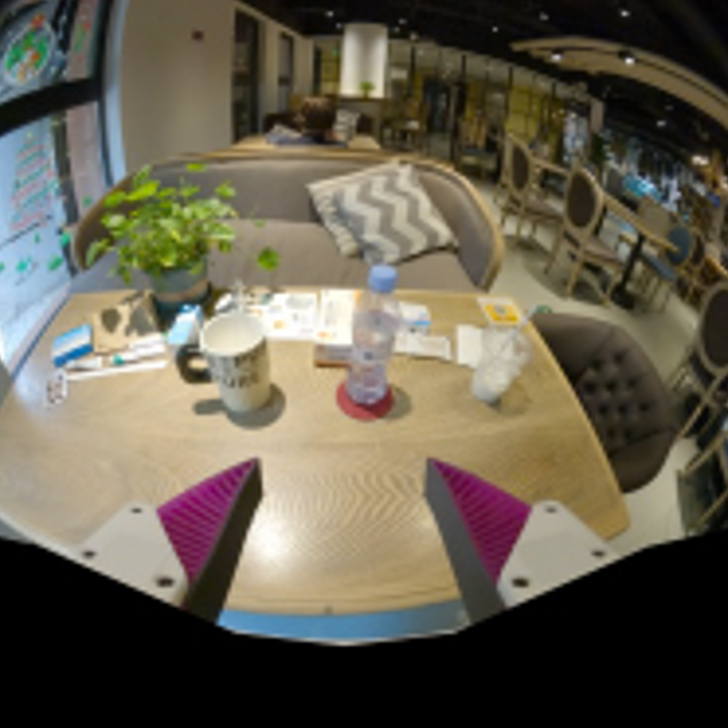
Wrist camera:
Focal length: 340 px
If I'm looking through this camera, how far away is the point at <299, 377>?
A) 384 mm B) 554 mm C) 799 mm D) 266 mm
B
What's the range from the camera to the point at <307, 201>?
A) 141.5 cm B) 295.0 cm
A
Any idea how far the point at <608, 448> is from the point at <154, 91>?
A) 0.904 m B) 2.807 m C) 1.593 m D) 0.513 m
B
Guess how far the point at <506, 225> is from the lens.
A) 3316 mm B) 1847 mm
A
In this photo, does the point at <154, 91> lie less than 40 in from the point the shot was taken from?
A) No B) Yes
A
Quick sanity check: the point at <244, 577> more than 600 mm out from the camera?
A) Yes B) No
B
